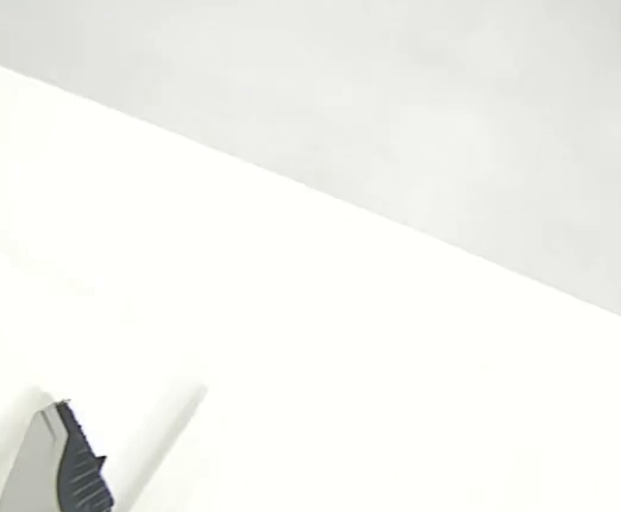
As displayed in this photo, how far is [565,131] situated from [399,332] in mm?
1013

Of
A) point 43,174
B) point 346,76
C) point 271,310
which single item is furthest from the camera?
point 346,76

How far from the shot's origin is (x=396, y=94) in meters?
1.234

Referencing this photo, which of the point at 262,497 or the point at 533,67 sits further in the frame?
the point at 533,67

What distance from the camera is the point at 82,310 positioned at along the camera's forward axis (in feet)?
1.055

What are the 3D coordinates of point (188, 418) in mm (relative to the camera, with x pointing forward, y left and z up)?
(302, 67, -86)

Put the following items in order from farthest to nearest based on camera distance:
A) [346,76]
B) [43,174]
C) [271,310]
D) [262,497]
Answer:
[346,76], [43,174], [271,310], [262,497]

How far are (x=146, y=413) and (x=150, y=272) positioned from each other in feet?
0.333

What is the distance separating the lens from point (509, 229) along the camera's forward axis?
3.525 feet

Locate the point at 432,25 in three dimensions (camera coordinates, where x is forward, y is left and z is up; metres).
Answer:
(1.328, -0.263, 0.502)

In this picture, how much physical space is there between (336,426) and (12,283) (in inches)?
7.57

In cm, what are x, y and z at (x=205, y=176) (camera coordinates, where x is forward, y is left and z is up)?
(39.6, 6.9, 4.9)

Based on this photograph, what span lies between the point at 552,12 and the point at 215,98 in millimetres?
792

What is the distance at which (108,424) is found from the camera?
11.58 inches

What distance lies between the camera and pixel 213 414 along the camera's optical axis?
326mm

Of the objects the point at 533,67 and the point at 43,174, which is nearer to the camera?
the point at 43,174

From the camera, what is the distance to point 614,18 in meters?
1.347

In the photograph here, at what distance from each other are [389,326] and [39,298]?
194mm

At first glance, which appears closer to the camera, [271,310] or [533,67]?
[271,310]

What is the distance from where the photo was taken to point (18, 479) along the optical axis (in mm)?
101

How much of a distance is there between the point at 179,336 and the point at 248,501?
0.346 ft

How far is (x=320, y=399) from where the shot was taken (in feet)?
1.073

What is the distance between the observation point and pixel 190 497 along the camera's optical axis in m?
0.307
